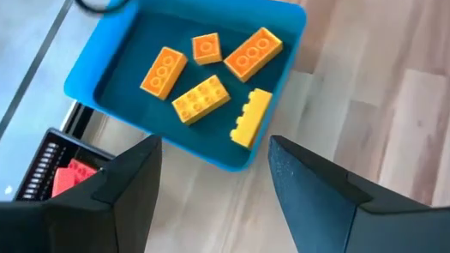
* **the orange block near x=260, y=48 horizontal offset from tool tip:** 6.7 centimeters to the right.
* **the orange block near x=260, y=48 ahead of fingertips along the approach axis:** 23.7 centimeters.
